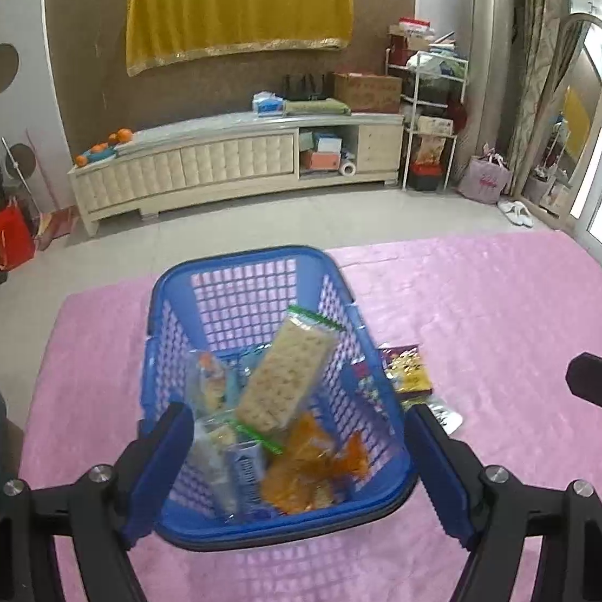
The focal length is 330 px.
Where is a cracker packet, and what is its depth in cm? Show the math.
Position in the image: (285, 375)
Edges: (259, 361), (312, 392)
Size in pixels = √((312 - 259)² + (392 - 361)²) = 61 px
Actual size ≈ 5.5 cm
Distance = focal length × actual size / size in pixels = 330 × 5.5 / 61 = 29.8 cm
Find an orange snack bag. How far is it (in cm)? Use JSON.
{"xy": [312, 473], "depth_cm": 26.1}
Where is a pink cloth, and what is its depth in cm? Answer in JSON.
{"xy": [508, 305], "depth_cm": 44.2}
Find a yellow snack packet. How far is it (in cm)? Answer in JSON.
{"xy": [408, 372], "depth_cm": 34.4}
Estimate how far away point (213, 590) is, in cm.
20.2
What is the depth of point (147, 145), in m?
1.205
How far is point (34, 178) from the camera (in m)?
1.291
